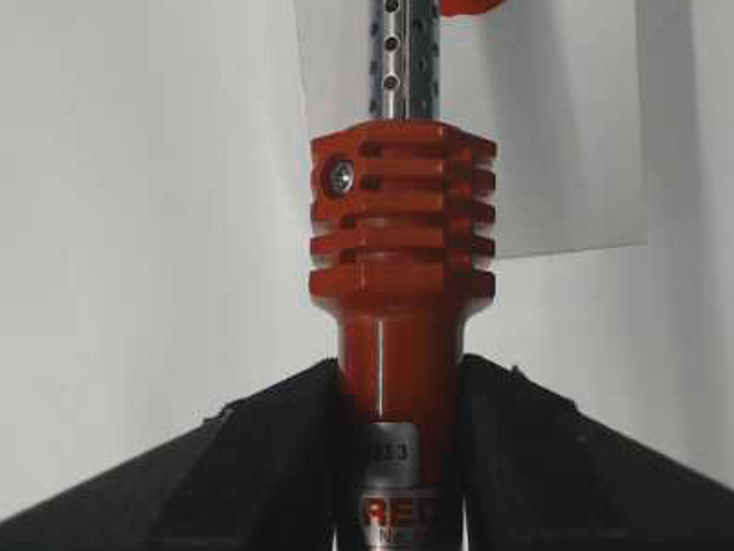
The point at (217, 348) further away than the soldering iron at (397, 316)? Reply YES or NO.
Answer: YES.
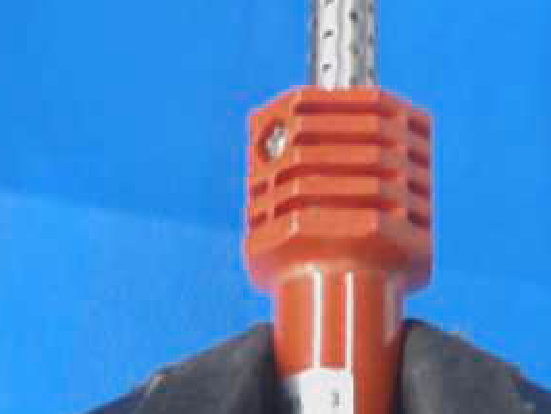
The point at (43, 170) further away than the soldering iron at (336, 224)? Reply YES or NO.
Answer: YES.
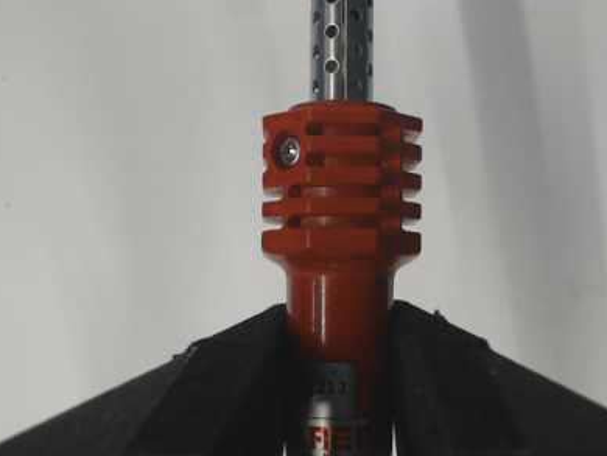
The soldering iron at (338, 245) further away than the point at (528, 400)? Reply YES or NO.
Answer: YES.
